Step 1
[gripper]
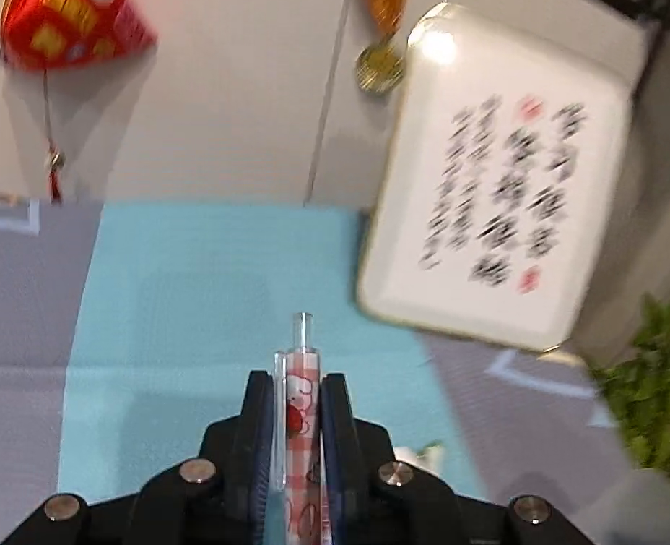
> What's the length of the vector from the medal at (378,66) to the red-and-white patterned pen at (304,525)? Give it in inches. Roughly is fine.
21 in
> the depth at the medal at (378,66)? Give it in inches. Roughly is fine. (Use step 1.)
21 in
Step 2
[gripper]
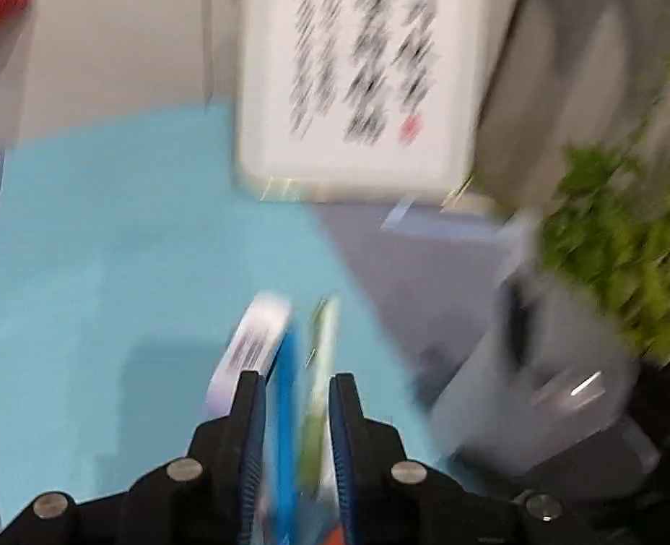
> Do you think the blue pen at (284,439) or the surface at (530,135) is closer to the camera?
the blue pen at (284,439)
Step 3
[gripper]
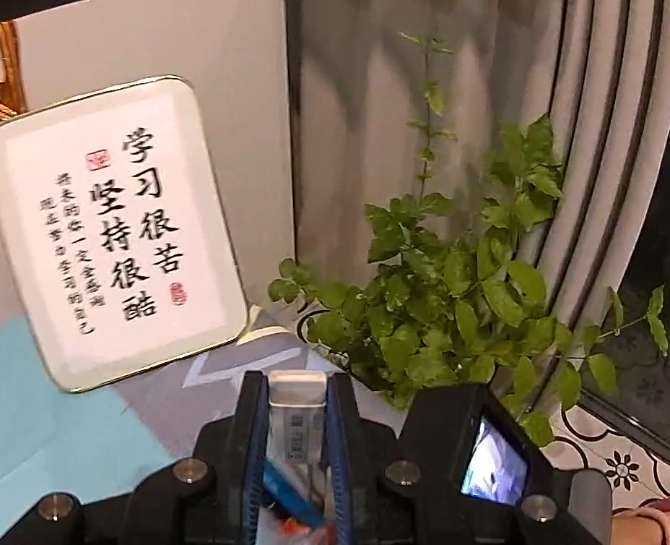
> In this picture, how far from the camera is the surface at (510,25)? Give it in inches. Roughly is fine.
22 in
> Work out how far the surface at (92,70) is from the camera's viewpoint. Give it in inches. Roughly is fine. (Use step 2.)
19 in
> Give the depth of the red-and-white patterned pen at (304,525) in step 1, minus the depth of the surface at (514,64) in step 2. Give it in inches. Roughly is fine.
-27 in
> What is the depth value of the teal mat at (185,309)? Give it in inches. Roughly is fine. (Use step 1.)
12 in
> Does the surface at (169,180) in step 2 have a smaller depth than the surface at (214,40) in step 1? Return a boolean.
true
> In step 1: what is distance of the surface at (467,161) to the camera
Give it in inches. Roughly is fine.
12 in
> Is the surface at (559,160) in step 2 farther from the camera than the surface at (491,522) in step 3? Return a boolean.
true
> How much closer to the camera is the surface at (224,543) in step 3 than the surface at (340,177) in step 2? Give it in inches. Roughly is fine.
11 in
